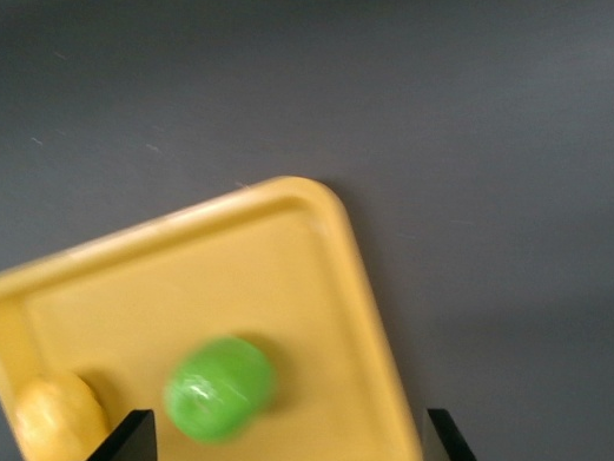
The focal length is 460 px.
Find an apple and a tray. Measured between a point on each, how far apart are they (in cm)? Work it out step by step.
Apple: pixel (219, 389), depth ≈ 30.7 cm
Tray: pixel (331, 245), depth ≈ 32.9 cm
Offset in the image plane ≈ 12.4 cm
Depth offset = 32.9 - 30.7 = 2.2 cm
Total distance = sqrt(offset in the image plane^2 + depth offset^2) = sqrt(12.4^2 + 2.2^2) = 12.6 cm
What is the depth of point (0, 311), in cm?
38.3
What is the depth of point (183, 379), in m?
0.311
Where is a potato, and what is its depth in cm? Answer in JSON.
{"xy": [54, 423], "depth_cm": 34.9}
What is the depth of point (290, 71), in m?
0.343
